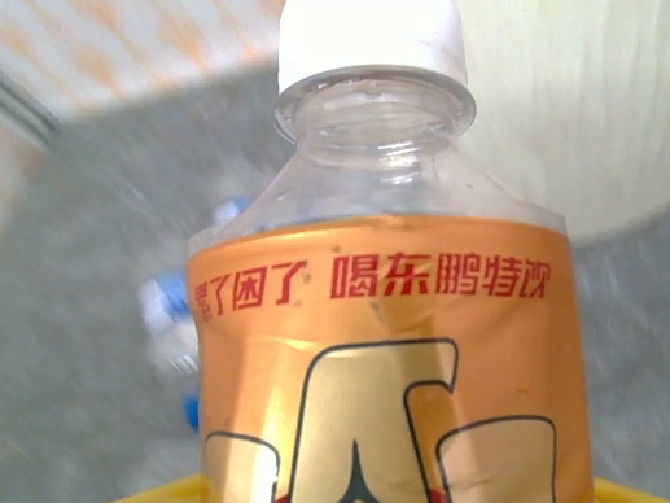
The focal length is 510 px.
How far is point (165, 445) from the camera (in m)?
0.380
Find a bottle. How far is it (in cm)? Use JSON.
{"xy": [395, 451], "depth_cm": 5.3}
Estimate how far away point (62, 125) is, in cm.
67.9
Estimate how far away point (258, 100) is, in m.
0.543
